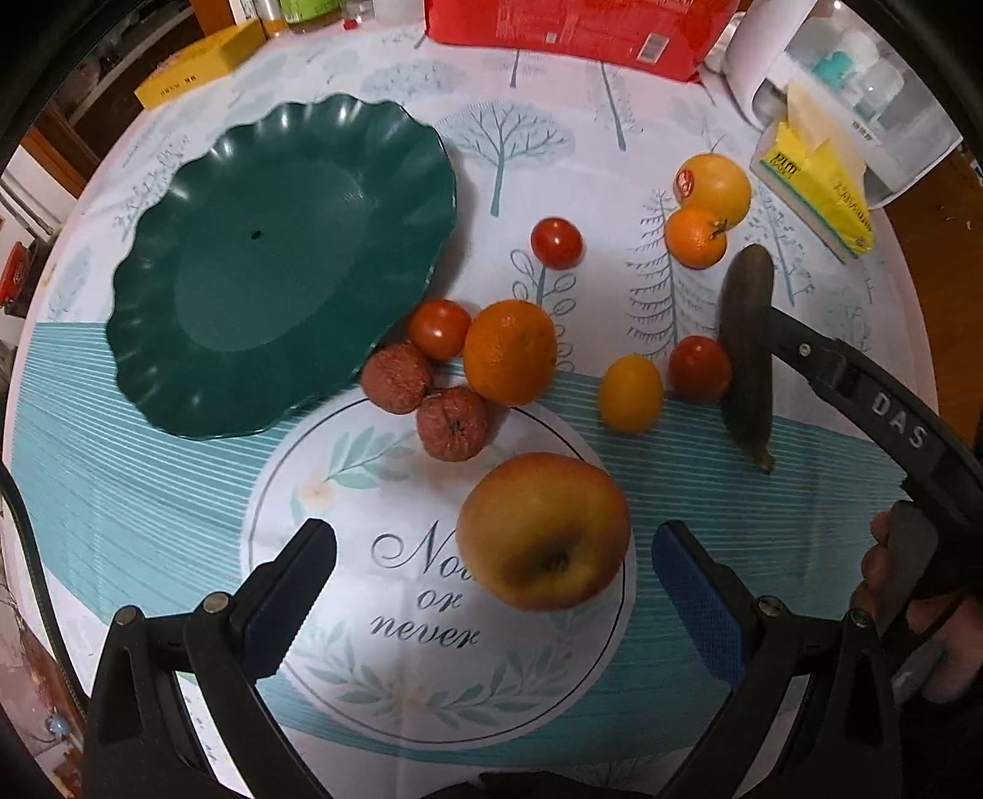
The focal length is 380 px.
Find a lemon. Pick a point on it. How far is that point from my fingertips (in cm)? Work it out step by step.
Where the fingertips would meet: pixel (488, 515), depth ≈ 13.1 cm
Lemon: pixel (630, 395), depth ≈ 15.8 cm
Ahead = object depth − fingertip depth = 15.8 − 13.1 = 2.7 cm
Right of the fingertips ≈ 6.2 cm
Down from the fingertips ≈ -4.4 cm
Straight-line distance = √(ahead² + right² + down²) = √(2.7² + 6.2² + (-4.4)²) = 8.1 cm
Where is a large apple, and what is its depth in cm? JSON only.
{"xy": [544, 531], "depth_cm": 11.7}
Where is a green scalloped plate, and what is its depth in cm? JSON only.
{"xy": [284, 247], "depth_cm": 18.0}
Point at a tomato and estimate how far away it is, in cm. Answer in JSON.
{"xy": [558, 242], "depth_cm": 17.3}
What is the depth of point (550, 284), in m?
0.192
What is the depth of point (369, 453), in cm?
17.3
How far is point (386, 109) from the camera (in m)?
0.177
